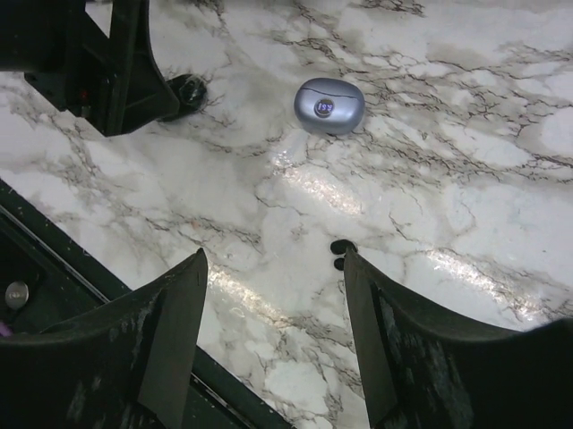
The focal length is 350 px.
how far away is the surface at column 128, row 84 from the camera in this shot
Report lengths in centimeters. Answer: about 23.8 centimeters
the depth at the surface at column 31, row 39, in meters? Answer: about 0.205 meters
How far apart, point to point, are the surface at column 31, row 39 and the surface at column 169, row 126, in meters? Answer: about 0.167 meters
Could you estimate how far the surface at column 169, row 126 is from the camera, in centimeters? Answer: about 37.0 centimeters
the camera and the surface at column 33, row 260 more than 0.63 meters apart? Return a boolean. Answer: false
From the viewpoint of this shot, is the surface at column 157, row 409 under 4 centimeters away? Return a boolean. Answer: false
